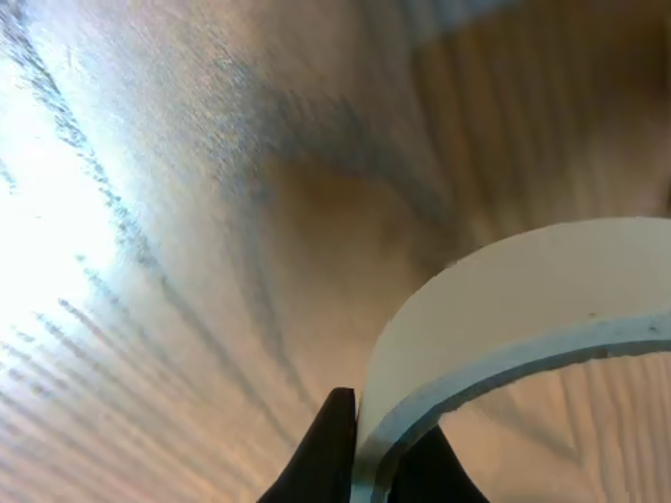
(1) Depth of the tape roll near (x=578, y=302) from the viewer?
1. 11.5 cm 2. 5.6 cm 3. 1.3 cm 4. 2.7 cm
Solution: 2.
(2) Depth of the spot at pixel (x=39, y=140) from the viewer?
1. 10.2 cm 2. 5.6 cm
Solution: 1.
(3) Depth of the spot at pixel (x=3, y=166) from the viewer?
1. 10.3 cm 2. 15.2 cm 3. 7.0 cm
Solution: 1.
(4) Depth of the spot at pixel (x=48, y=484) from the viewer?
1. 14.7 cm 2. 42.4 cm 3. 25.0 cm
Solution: 1.
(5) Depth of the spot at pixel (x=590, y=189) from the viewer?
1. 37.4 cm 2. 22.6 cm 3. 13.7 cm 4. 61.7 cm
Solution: 3.
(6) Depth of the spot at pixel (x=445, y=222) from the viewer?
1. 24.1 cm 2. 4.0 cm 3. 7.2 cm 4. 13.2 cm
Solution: 4.
